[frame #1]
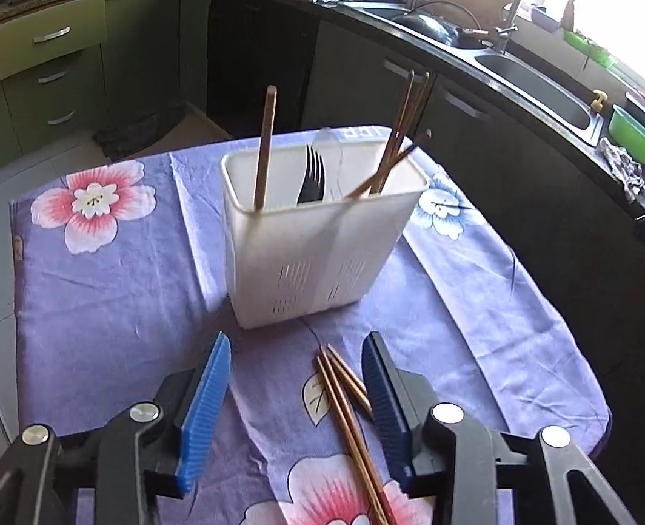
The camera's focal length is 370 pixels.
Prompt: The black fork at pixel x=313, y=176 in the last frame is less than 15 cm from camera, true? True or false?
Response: False.

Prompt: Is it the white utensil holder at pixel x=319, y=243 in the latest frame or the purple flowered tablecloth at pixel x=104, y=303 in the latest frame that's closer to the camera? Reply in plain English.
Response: When the white utensil holder at pixel x=319, y=243 in the latest frame and the purple flowered tablecloth at pixel x=104, y=303 in the latest frame are compared by distance to the camera, the closer is the white utensil holder.

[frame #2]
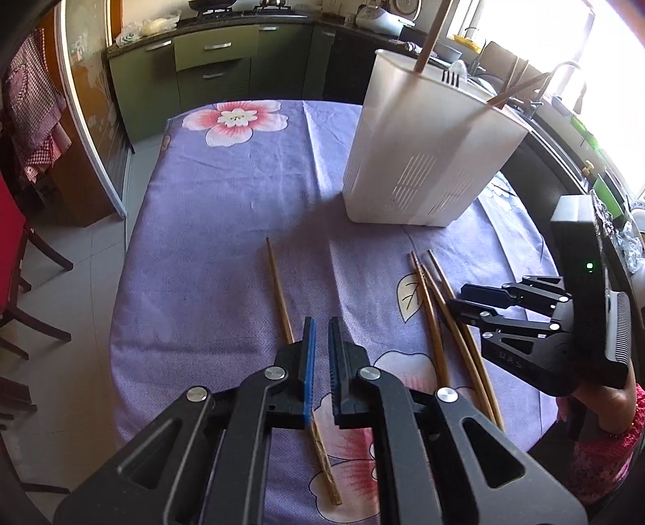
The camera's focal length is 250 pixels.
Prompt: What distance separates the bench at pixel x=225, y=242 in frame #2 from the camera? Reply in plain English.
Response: From the look of it, the bench at pixel x=225, y=242 in frame #2 is 20.9 cm from the camera.

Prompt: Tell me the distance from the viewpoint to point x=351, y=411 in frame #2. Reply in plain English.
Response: Seen from the camera, point x=351, y=411 in frame #2 lies at a depth of 6.4 cm.

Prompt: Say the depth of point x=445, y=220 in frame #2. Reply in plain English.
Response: Looking through the camera, point x=445, y=220 in frame #2 is about 25.0 cm away.

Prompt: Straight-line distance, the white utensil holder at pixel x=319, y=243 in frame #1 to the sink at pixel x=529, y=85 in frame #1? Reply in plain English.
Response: A string stretched from the white utensil holder at pixel x=319, y=243 in frame #1 to the sink at pixel x=529, y=85 in frame #1 would measure 108.9 cm.

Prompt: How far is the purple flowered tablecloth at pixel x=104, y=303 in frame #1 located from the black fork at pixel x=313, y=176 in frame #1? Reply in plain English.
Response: The estimated distance from the black fork at pixel x=313, y=176 in frame #1 to the purple flowered tablecloth at pixel x=104, y=303 in frame #1 is 23.3 cm.

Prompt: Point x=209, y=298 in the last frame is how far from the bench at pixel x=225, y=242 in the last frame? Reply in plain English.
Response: The distance from the bench at pixel x=225, y=242 in the last frame to point x=209, y=298 in the last frame is 5.4 cm.

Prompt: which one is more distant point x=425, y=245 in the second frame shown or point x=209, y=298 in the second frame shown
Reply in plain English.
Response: For point x=425, y=245 in the second frame shown versus point x=209, y=298 in the second frame shown, the deeper object is point x=425, y=245 in the second frame shown.

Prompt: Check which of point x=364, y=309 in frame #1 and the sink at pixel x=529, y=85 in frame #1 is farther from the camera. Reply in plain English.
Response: In terms of distance to the camera, between point x=364, y=309 in frame #1 and the sink at pixel x=529, y=85 in frame #1 the larger belongs to the sink at pixel x=529, y=85 in frame #1.

